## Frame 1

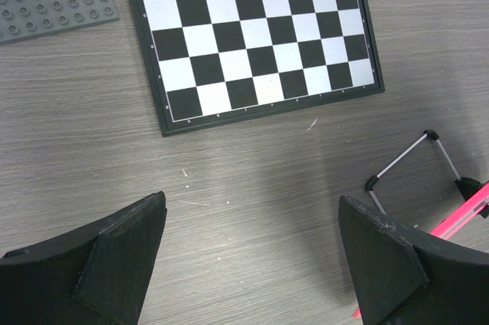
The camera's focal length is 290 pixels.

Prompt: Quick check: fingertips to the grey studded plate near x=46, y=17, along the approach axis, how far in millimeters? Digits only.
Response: 241

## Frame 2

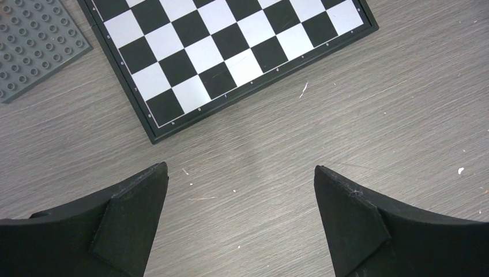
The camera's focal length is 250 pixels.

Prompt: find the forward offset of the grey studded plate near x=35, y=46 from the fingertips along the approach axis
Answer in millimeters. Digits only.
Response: 199

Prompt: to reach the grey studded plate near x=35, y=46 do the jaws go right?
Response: no

